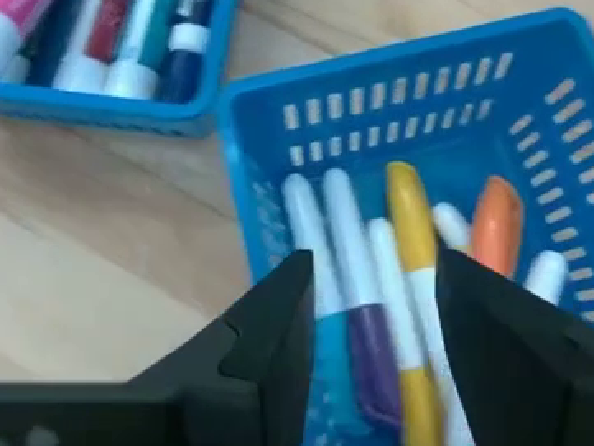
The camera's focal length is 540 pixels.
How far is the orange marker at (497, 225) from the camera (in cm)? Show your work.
Physical span ≈ 1.7 cm
Edges: (472, 222), (522, 229)
Apparent span = √((522 − 472)² + (229 − 222)²) = 50 px
Distance = focal length × physical span ÷ apparent span = 540 × 1.7 ÷ 50 = 18.4 cm
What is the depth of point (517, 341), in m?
0.07
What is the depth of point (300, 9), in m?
0.22
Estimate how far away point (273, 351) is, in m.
0.07
